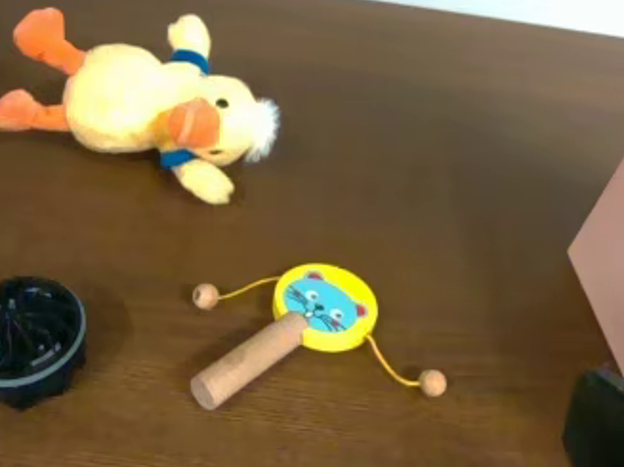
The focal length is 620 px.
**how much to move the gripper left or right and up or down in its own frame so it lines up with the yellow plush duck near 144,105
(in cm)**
Left: 7.3 centimetres and down: 3.7 centimetres.

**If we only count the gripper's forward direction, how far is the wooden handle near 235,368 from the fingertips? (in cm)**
~12.2 centimetres.

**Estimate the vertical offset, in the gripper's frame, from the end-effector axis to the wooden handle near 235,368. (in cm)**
Down: 10.5 centimetres.

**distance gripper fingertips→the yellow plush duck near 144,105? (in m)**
~0.264 metres.

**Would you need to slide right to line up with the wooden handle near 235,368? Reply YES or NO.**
NO.

